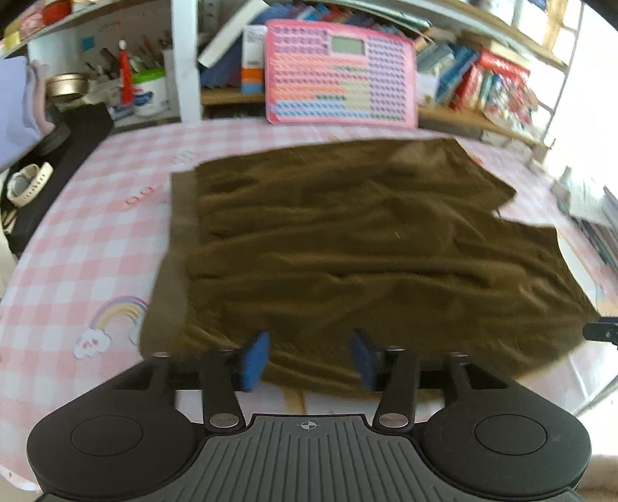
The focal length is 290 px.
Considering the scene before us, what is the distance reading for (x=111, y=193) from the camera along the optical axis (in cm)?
31.9

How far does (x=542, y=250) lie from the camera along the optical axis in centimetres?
31.2

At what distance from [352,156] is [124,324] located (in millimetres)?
349

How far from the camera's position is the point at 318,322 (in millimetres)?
205

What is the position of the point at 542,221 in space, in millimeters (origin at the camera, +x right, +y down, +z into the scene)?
(414, -81, 389)

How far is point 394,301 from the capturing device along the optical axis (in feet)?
0.72

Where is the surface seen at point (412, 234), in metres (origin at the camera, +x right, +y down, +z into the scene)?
(0.100, -0.032, 0.271)

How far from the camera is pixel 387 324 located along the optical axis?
0.21m

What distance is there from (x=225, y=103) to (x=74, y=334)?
0.54 meters

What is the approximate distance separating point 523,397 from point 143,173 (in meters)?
0.45

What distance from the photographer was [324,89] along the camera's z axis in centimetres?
46.7

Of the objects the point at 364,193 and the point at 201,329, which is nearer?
the point at 201,329

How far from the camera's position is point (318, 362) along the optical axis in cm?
19.4

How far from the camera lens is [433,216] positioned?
280mm

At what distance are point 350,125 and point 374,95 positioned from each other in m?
0.08

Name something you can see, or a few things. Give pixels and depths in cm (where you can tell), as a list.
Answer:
- pink toy keyboard (339, 73): 45.9 cm
- tape roll (29, 185)

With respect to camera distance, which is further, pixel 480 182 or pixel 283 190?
pixel 480 182

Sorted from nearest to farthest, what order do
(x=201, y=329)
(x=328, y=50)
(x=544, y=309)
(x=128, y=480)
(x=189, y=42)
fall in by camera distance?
(x=128, y=480) < (x=201, y=329) < (x=544, y=309) < (x=189, y=42) < (x=328, y=50)
